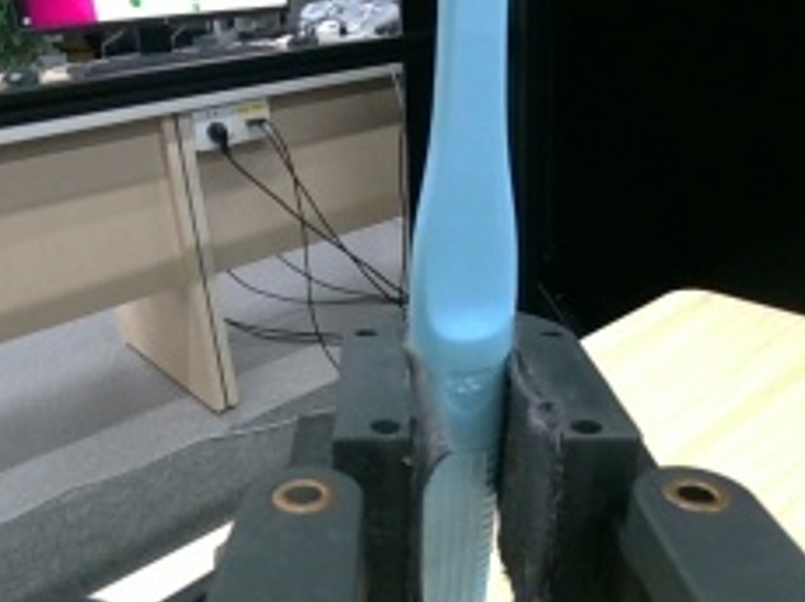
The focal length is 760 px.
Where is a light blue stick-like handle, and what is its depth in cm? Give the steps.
Position in the image: (460, 309)
Endpoints: (410, 321), (512, 322)
Span in the image = √((512 - 410)² + (322 - 321)²) = 102 px
Actual span ≈ 1.2 cm
Distance = focal length · actual span / span in the image = 760 · 1.2 / 102 = 8.9 cm
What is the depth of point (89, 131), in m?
1.364
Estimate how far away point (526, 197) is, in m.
1.404
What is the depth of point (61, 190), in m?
1.370
